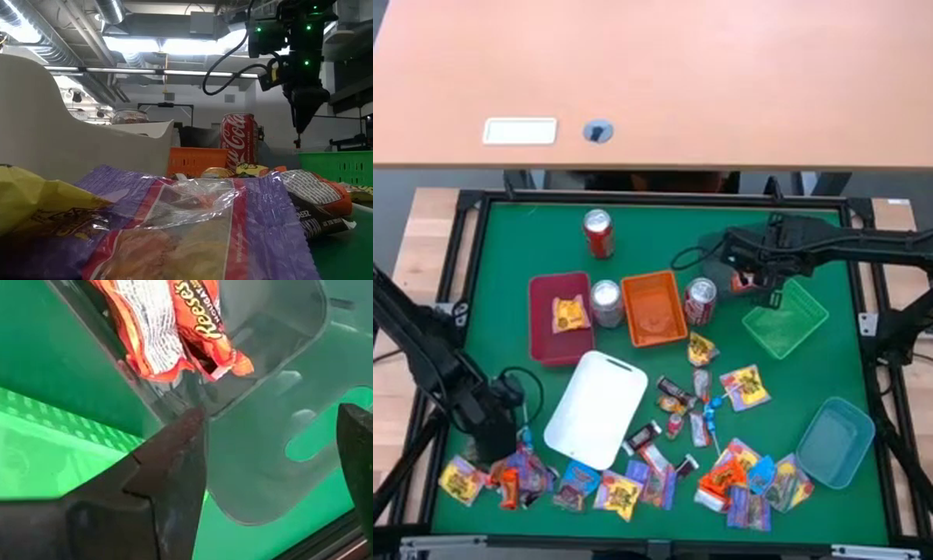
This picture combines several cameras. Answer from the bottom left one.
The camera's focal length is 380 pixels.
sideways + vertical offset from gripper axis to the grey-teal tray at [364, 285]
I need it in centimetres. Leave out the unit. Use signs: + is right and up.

(+6.2, +2.4)

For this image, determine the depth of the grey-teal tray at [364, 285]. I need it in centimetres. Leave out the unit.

20.5

